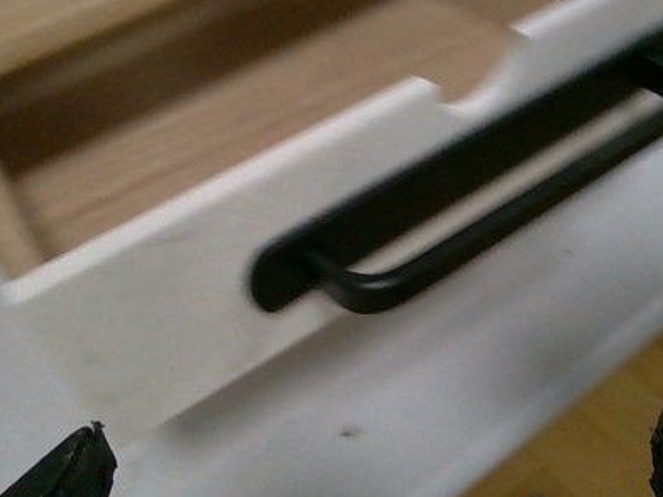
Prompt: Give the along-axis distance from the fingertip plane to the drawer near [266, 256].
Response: About 10.5 centimeters along the axis.

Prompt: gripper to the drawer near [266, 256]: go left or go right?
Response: Should be left.

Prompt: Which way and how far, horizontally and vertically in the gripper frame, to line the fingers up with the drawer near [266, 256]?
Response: It's 1.9 centimeters left and 3.0 centimeters down.

